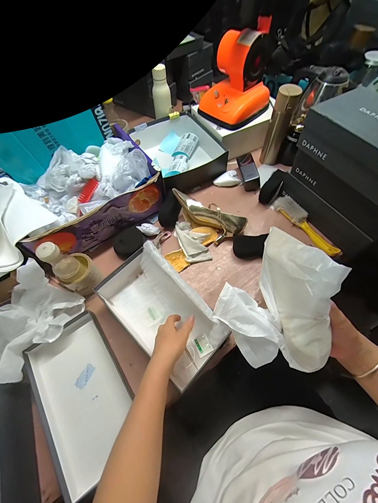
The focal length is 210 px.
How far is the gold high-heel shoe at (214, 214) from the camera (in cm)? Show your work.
Opposite edges: (171, 189), (247, 221)
Physical span parallel to the image plane ≈ 24.4 cm
Span in the image = √((247 - 171)² + (221 - 189)²) = 82 px
Distance = focal length × physical span / span in the image = 210 × 24.4 / 82 = 62.5 cm
